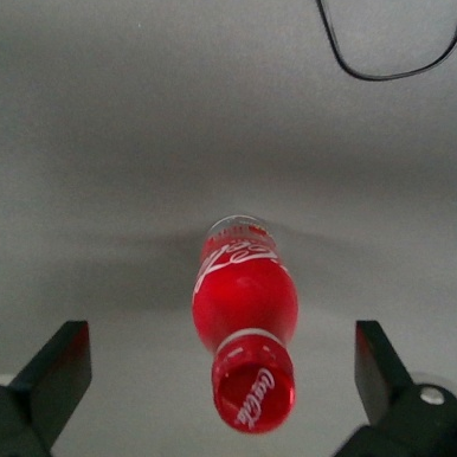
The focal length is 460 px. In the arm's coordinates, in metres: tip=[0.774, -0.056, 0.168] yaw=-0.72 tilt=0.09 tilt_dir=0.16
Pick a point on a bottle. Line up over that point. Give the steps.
Bottle: pixel (244, 294)
Going straight down, the gripper lands at: (218, 293)
Offset right in the image: about 0.011 m
Offset up in the image: about -0.001 m
Image right, in the arm's axes = (cos(yaw), sin(yaw)) = (cos(-0.72), sin(-0.72)) = (0.752, -0.659)
Image up, in the arm's axes = (-sin(yaw), cos(yaw)) = (0.659, 0.752)
Move = offset right * image right + offset up * image up = 0.011 * (0.752, -0.659) + (-0.001) * (0.659, 0.752) = (0.008, -0.008) m
Goal = tip + move = (0.774, -0.056) + (0.008, -0.008) = (0.782, -0.064) m
Length of the move = sqrt(0.008^2 + (-0.008)^2) = 0.011 m
Lined up to begin with (within 0.02 m)? 0.011 < 0.02, so yes
